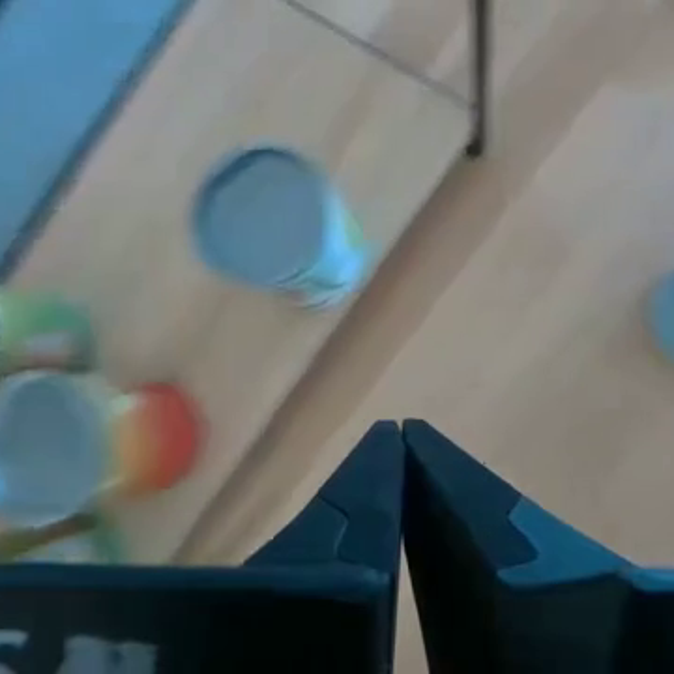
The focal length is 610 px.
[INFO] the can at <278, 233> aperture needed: 5.8 cm
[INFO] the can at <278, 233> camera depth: 26.8 cm
